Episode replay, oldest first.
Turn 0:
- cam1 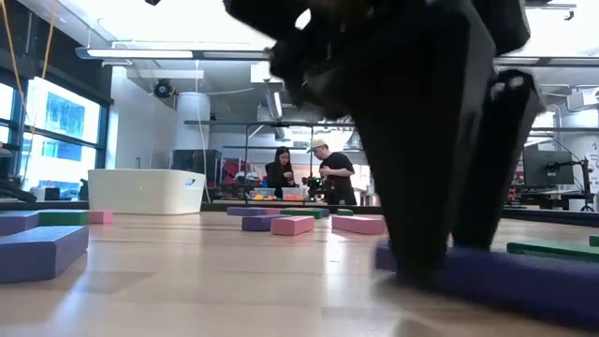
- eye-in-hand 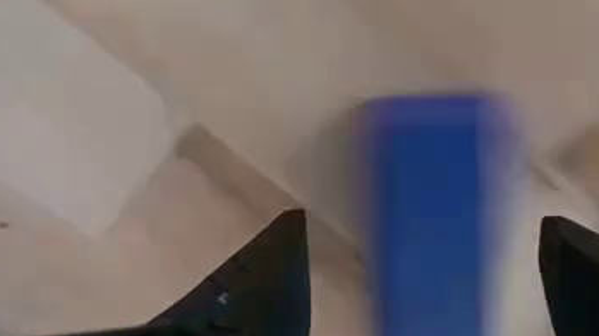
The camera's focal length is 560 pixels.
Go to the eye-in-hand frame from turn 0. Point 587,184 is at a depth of 4 inches.
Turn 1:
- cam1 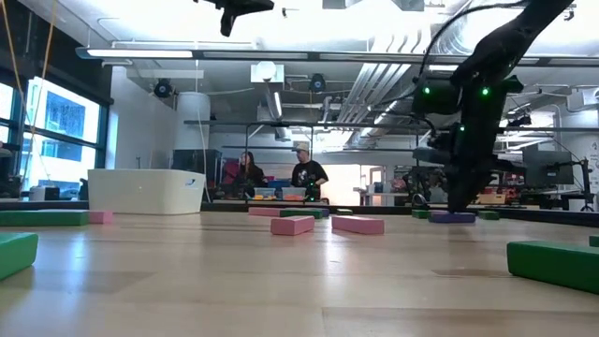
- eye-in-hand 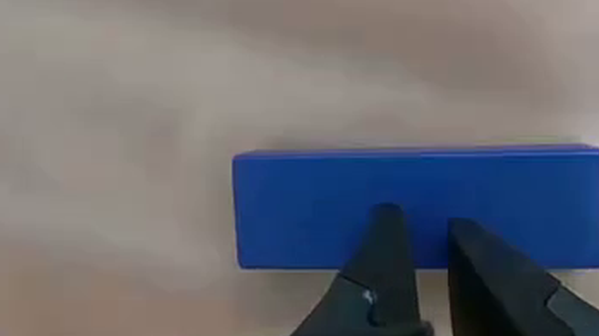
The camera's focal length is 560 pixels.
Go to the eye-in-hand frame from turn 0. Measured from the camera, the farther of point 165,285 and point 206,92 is point 165,285.
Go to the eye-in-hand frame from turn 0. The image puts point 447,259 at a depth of 5 inches.
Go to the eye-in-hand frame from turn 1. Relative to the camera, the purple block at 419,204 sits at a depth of 4 inches.
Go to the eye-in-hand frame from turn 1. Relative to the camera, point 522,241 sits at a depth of 4 inches.
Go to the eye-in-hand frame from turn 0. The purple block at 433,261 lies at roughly 5 inches from the camera.
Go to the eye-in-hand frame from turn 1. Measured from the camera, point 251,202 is 5 inches away.
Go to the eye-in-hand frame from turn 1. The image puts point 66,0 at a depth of 5 inches.
